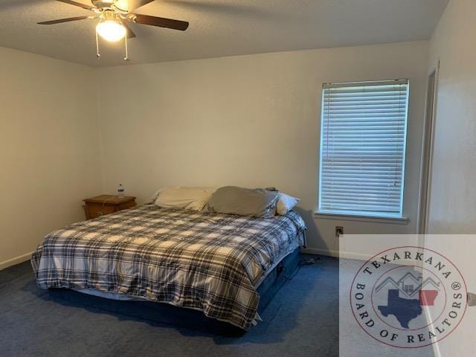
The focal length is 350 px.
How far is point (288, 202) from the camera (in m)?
3.595
